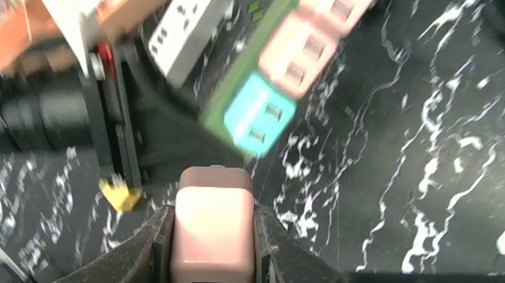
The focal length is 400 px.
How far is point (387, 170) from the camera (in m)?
0.35
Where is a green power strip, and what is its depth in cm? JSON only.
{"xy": [221, 97], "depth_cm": 29.2}
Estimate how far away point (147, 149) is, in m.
0.28
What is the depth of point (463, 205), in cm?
31.6
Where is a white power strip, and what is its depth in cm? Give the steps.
Location: (191, 18)
Edge pixels: (172, 1), (216, 27)
Apparent size = sqrt((216 - 172)^2 + (27 - 1)^2) = 51 px
Actual size: about 5.9 cm
Distance = focal length * actual size / apparent size = 400 * 5.9 / 51 = 46.3 cm
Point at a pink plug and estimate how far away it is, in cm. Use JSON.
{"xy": [212, 251], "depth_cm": 11.5}
